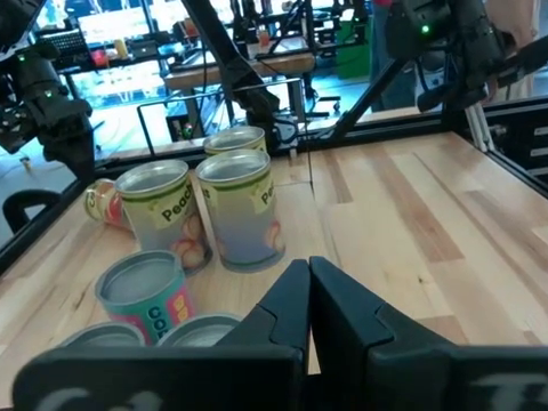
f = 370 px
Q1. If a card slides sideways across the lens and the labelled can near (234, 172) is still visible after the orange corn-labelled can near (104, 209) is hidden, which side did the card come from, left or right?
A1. left

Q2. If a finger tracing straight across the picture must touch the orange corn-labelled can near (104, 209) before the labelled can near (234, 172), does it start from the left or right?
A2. left

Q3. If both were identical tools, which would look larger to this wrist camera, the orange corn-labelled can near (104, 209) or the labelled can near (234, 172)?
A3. the labelled can

